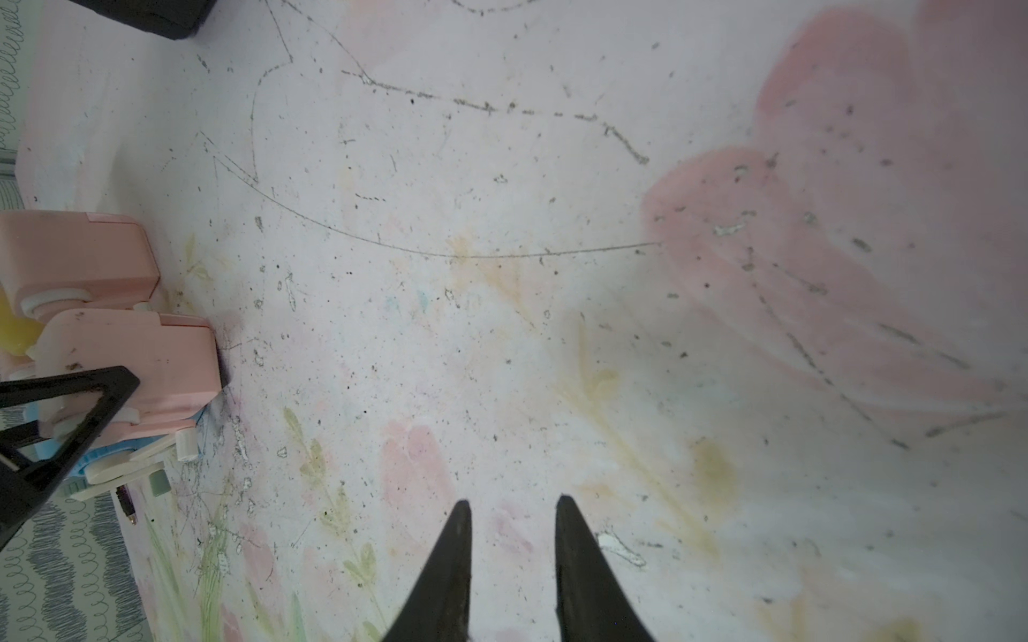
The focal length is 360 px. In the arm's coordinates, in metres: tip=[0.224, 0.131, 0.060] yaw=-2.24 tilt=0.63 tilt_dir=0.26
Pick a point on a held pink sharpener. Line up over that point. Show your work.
Held pink sharpener: pixel (167, 361)
Going straight down, the gripper lands at: (577, 444)
Offset right in the picture ≈ -0.284 m
Offset up in the picture ≈ 0.003 m
Picture right, in the arm's axes = (cos(yaw), sin(yaw)) = (cos(-2.24), sin(-2.24)) = (-0.620, -0.784)
Picture up, in the arm's axes = (-sin(yaw), cos(yaw)) = (0.784, -0.620)
Move = offset right · picture right + offset up · picture up = -0.284 · (-0.620, -0.784) + 0.003 · (0.784, -0.620) = (0.178, 0.221) m
Target = tip + move = (0.224, 0.131) + (0.178, 0.221) = (0.402, 0.352) m
Length of the move = √(0.178² + 0.221²) = 0.284 m
Lined up before moving (within 0.02 m)? 0.284 ≥ 0.02, so no
